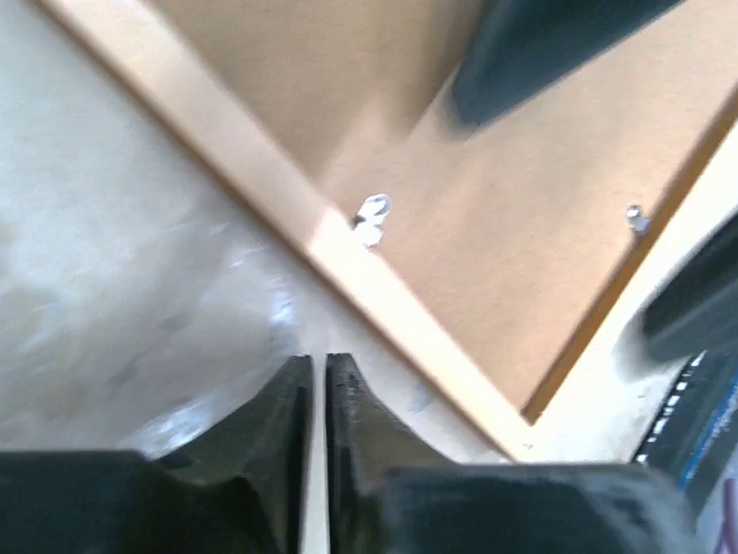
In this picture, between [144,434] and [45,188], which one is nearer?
[45,188]

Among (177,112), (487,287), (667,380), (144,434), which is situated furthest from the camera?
(667,380)

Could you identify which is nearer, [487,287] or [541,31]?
[541,31]

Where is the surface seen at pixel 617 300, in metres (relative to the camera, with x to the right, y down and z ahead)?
(0.110, 0.011, 0.223)

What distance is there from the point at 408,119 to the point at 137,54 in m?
0.080

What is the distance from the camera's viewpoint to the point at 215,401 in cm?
14.7

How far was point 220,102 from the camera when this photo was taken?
0.371 ft

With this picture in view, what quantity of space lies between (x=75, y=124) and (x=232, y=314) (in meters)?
0.064

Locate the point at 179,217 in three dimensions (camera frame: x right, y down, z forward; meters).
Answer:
(-0.051, -0.016, 0.131)

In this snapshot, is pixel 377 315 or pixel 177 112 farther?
pixel 377 315

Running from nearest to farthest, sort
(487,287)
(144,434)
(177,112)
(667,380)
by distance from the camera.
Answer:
(177,112) < (144,434) < (487,287) < (667,380)

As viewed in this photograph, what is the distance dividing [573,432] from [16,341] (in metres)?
0.250

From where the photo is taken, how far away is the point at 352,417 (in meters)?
0.093

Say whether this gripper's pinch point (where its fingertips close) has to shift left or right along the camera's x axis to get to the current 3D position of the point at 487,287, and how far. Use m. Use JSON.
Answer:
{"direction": "right", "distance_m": 0.058}

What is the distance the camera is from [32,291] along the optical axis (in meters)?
0.116

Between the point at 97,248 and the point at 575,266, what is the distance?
0.598ft

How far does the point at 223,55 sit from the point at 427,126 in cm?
6.7

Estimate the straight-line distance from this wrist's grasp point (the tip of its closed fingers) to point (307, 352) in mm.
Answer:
16

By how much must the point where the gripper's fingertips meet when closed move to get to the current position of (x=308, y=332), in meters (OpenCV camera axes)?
(-0.006, -0.008, 0.013)

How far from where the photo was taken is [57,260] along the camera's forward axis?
117mm

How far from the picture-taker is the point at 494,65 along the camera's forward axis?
0.130 metres

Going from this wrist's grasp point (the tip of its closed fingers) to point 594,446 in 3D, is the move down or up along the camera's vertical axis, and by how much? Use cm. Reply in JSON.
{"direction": "down", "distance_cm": 6.7}

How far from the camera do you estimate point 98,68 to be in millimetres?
114

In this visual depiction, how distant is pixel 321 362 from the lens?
166 millimetres

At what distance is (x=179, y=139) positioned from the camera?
127 mm

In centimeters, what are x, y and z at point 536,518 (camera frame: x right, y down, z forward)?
(1.0, 1.5, 3.1)

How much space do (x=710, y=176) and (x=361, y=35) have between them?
0.208 m
